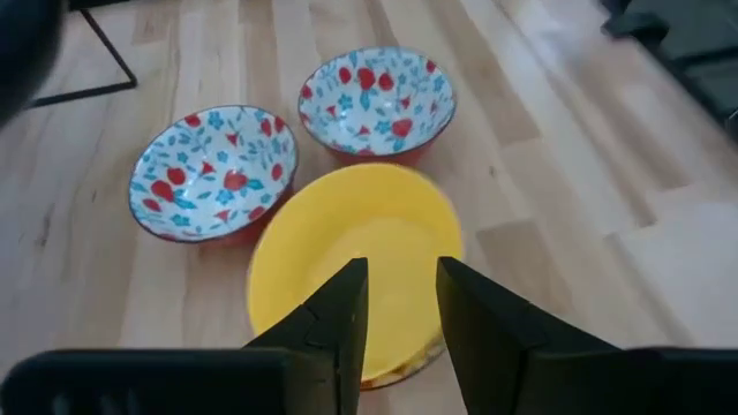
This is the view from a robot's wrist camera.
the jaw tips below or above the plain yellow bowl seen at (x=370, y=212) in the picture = below
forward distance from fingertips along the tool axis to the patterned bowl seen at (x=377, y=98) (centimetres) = 25
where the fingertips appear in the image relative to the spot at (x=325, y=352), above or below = above
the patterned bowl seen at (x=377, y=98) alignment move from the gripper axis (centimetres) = 1 left, 4 up
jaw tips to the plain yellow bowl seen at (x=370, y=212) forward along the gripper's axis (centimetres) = 12
